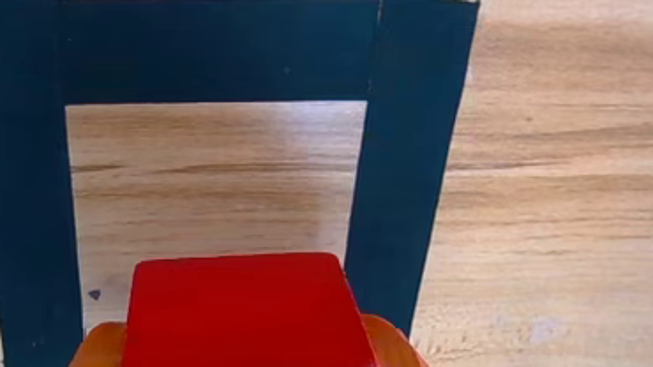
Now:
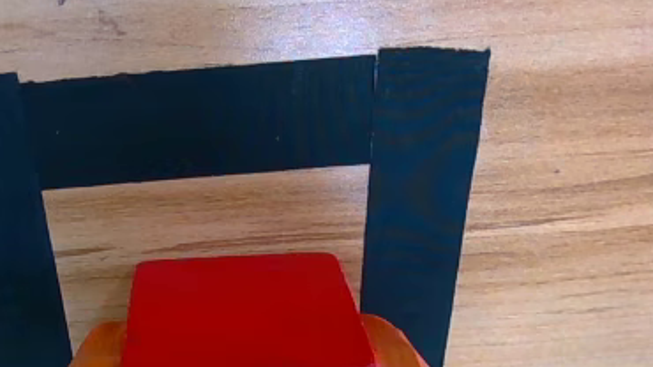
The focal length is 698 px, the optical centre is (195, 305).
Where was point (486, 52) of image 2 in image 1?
[476, 3]
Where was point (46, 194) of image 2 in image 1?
[69, 110]
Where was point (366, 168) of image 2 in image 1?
[363, 104]
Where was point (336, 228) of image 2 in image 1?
[332, 160]
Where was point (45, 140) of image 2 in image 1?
[72, 56]
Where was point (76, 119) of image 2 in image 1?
[104, 37]
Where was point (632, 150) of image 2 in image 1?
[595, 105]
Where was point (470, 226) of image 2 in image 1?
[450, 166]
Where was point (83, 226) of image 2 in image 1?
[101, 143]
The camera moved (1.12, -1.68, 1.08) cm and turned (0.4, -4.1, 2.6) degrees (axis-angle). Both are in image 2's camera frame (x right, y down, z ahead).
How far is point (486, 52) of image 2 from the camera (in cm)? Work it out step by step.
In image 1: (476, 3)
Lens distortion: small
With the camera's turn undone = (476, 3) rotated by (-0.4, 4.1, -2.6) degrees = (520, -15)
Disparity in y = -15 − 52 = -67 px
Pixels from centre = -15 − 305 = -320 px
Depth = (focal length × move down − pixels from centre × move ahead) / disparity = (698 × (-1.68) − (-320) × 1.08) / (-67) = (-1172.64 − (-345.6)) / (-67) = -827.04 / (-67) = 12.3 cm
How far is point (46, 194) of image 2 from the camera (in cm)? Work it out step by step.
In image 1: (69, 110)
Lens distortion: small
With the camera's turn undone = (69, 110) rotated by (-0.4, 4.1, -2.6) degrees = (112, 122)
Disparity in y = 122 − 194 = -72 px
Pixels from centre = 122 − 305 = -183 px
Depth = (focal length × move down − pixels from centre × move ahead) / disparity = (698 × (-1.68) − (-183) × 1.08) / (-72) = (-1172.64 − (-197.64)) / (-72) = -975 / (-72) = 13.5 cm
